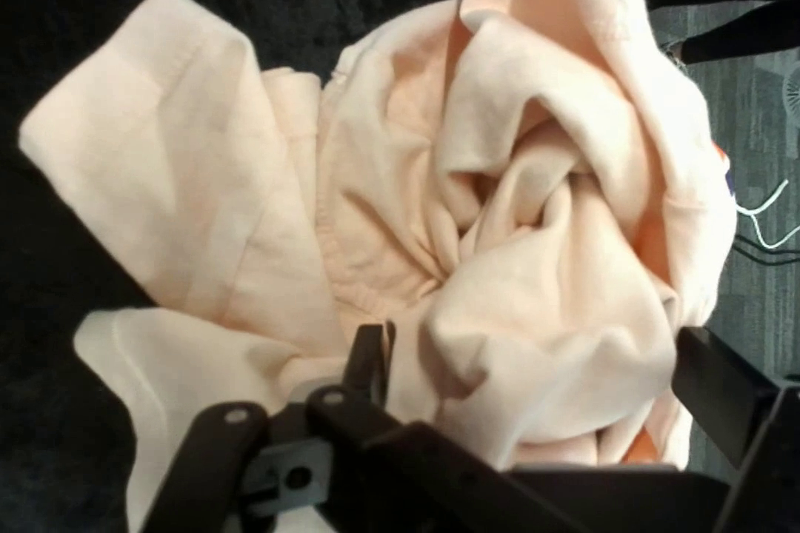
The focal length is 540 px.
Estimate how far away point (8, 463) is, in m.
0.145
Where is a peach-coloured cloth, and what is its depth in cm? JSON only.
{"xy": [474, 197], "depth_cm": 15.9}
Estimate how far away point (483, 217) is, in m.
0.158
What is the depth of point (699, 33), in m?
1.283
